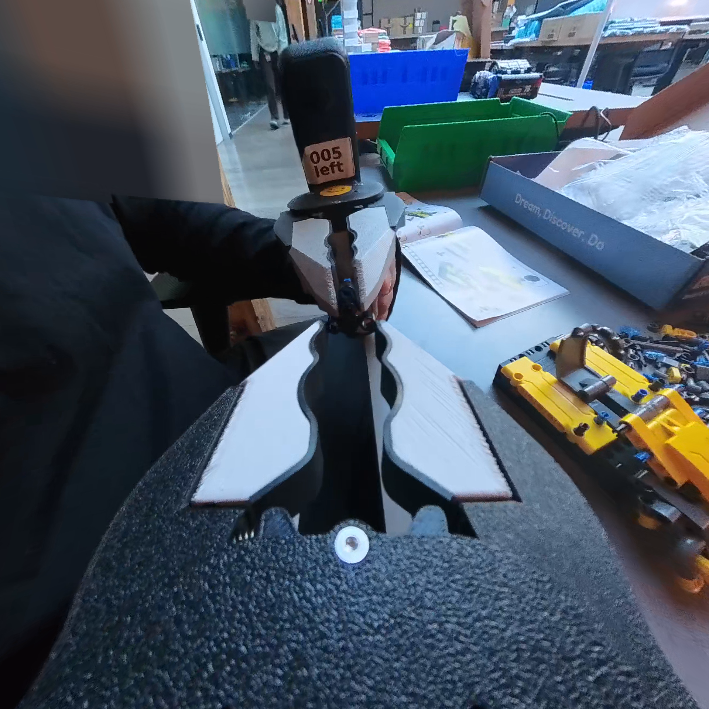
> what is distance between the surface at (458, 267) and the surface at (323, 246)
249 mm
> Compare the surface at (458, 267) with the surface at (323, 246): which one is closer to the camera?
the surface at (323, 246)
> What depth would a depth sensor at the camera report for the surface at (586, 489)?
187 mm
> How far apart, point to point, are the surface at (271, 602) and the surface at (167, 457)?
43 mm
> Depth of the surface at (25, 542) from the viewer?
126 mm
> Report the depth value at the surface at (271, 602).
45 mm
